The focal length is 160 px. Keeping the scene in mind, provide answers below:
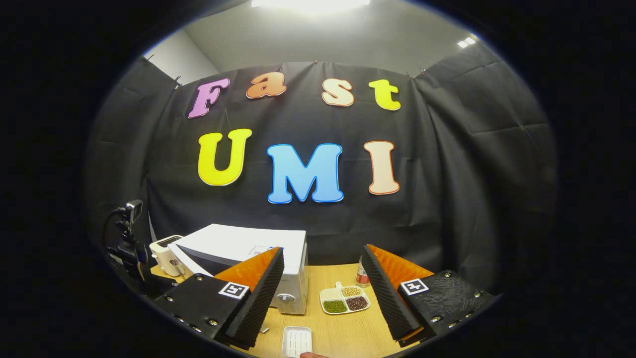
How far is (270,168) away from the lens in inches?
28.22

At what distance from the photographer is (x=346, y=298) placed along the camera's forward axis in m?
0.407

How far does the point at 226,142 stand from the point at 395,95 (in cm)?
105.2

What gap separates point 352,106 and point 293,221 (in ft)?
2.442

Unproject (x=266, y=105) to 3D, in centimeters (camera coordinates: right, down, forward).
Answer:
(-27.9, -46.0, 71.8)

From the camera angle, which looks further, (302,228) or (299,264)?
(302,228)

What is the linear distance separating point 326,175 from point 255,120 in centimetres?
48.6

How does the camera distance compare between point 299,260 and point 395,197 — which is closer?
point 299,260

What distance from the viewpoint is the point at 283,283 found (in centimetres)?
29.5

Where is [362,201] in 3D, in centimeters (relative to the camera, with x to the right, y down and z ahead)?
(20.7, 10.2, 74.3)

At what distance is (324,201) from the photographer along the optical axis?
729 mm

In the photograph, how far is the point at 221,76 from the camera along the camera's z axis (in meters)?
0.694

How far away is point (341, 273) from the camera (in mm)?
589

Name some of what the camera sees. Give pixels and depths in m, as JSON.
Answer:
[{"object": "food tray", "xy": [345, 300], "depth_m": 0.394}]

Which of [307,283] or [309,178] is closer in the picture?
[307,283]

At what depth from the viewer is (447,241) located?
0.636 meters

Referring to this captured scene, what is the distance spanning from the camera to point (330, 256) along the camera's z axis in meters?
0.718

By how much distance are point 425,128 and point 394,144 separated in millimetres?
279
